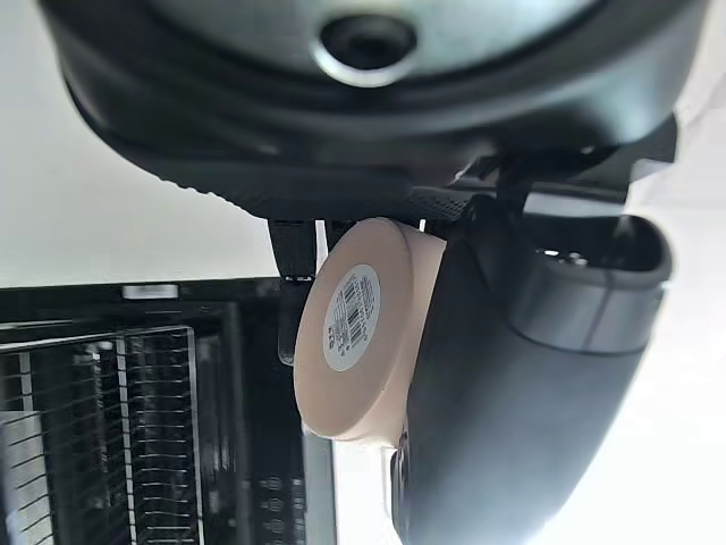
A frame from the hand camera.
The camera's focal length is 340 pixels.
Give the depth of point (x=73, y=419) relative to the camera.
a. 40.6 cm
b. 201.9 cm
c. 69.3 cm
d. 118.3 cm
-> a
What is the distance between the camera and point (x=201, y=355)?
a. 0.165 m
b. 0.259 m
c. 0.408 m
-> c
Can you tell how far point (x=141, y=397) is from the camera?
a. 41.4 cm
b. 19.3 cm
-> a
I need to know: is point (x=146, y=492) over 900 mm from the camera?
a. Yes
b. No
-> b
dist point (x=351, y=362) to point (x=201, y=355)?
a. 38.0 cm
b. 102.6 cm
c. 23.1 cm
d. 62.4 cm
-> a
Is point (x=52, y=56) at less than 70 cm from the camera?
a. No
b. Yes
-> b
